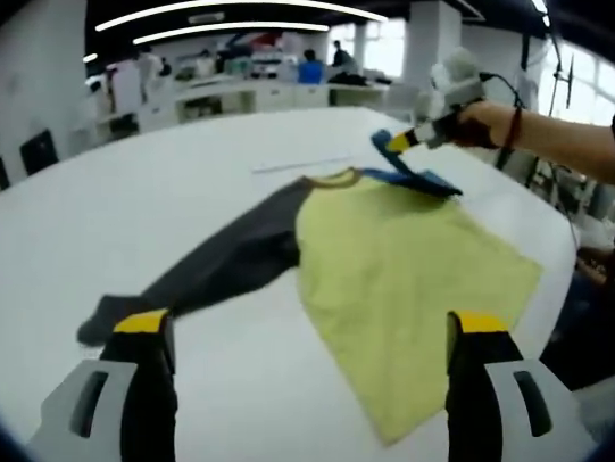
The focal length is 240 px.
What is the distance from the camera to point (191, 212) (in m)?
0.38

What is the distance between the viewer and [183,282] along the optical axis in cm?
26.4

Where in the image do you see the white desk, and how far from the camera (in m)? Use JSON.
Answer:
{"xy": [163, 219], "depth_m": 0.362}

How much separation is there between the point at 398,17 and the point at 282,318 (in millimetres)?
6143

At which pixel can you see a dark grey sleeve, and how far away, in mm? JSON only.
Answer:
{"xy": [215, 270], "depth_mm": 280}

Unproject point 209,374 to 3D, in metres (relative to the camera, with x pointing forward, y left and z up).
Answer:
(0.183, 0.090, -0.136)

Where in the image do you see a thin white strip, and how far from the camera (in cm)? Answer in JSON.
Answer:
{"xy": [299, 165], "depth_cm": 52.8}

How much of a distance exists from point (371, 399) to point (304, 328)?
99mm

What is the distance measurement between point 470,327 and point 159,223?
0.42 meters

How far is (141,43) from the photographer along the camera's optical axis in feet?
11.70

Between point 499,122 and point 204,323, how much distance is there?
427mm

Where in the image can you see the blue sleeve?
(418, 179)

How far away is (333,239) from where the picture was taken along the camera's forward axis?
1.094ft

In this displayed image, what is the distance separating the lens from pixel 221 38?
14.454ft

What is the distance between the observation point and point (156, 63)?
261.4 cm

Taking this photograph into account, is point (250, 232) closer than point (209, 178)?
Yes

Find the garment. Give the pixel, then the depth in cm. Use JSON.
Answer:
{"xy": [390, 275], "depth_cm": 28.4}

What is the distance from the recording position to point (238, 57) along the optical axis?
4641mm

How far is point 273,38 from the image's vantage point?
4680 mm

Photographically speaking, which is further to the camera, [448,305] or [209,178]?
[209,178]

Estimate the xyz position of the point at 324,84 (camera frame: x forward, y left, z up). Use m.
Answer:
(2.258, -0.184, 1.563)

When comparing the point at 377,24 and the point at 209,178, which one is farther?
the point at 377,24
